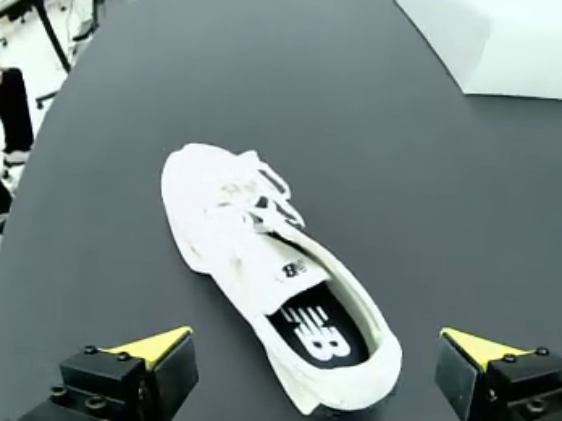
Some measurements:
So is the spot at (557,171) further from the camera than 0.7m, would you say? no
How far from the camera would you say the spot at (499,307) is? about 0.277m
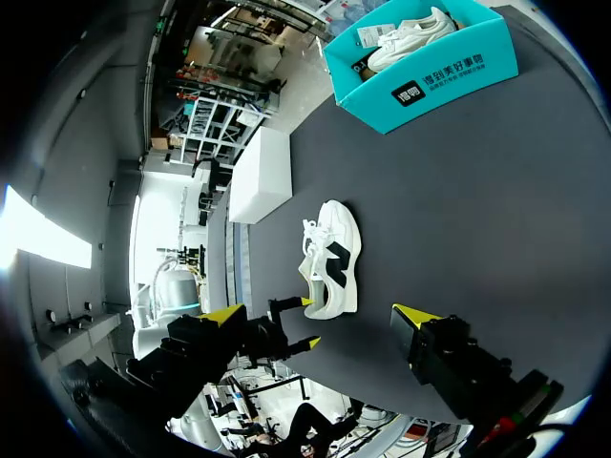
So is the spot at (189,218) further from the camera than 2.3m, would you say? yes
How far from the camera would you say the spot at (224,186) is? about 3.676m
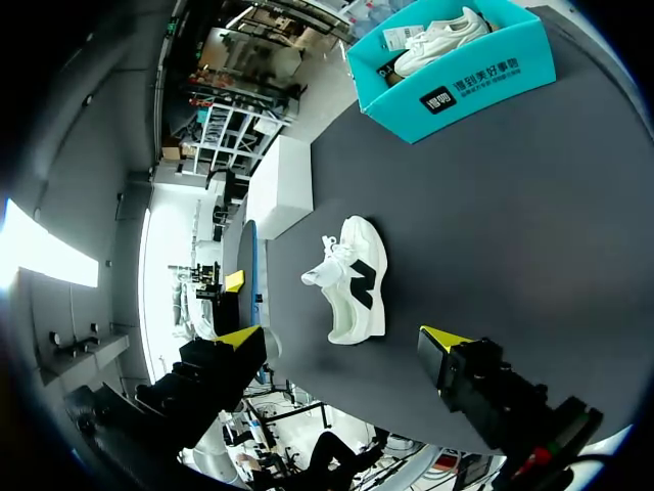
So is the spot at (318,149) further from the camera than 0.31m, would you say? yes
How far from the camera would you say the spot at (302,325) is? about 0.748m
